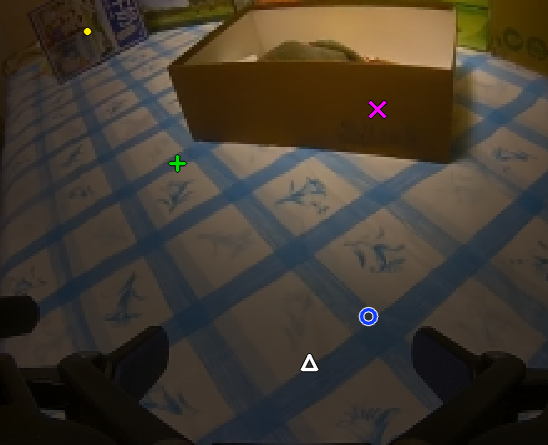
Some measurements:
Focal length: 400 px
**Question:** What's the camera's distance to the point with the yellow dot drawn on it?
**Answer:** Relative to the camera, the point with the yellow dot drawn on it sits at a depth of 90.2 cm.

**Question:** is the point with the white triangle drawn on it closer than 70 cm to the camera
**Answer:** yes

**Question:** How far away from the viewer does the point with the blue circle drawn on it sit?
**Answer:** The camera's distance to the point with the blue circle drawn on it comes out to 32.0 cm.

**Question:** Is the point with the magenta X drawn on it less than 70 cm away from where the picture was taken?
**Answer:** yes

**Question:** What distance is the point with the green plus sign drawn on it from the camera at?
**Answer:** Relative to the camera, the point with the green plus sign drawn on it sits at a depth of 53.0 cm.

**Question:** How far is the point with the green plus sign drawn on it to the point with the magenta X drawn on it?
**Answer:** The distance separating the point with the green plus sign drawn on it and the point with the magenta X drawn on it is roughly 26.8 cm.

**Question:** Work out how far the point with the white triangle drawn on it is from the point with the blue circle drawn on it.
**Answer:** Straight-line distance, the point with the white triangle drawn on it to the point with the blue circle drawn on it: 6.1 cm.

